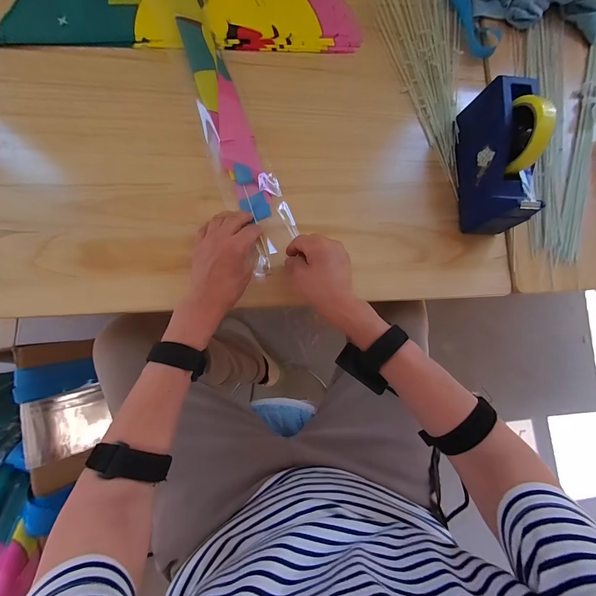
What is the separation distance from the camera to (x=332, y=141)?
522 mm

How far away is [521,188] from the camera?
1.309ft

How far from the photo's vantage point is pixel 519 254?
48.6cm

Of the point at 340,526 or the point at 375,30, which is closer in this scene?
the point at 340,526

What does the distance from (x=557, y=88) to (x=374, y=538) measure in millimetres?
773

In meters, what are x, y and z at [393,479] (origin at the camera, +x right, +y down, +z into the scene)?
(0.130, 0.246, 0.396)

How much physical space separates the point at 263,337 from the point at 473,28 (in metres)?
0.842

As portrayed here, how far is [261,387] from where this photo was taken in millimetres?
857

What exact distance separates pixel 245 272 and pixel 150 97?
0.310m

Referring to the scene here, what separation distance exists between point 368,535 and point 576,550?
156mm

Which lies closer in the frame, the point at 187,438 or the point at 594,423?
the point at 187,438

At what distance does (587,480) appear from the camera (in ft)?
3.573

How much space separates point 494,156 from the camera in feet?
1.376

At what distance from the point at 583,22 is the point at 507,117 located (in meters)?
0.363

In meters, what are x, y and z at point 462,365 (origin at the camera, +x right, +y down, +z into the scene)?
(0.612, 0.251, 1.084)

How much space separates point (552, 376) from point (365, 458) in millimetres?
1015

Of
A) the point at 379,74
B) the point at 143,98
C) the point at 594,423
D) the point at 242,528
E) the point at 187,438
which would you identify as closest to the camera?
the point at 242,528

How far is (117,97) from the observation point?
0.421 meters

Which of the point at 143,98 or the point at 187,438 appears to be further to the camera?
the point at 143,98

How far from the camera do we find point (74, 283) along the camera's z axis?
0.393 m

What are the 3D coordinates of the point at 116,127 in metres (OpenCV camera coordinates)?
(-0.259, -0.244, 0.416)

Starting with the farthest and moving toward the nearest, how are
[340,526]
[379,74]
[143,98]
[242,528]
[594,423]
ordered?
[594,423], [379,74], [143,98], [242,528], [340,526]

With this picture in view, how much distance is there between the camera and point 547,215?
1.631 feet
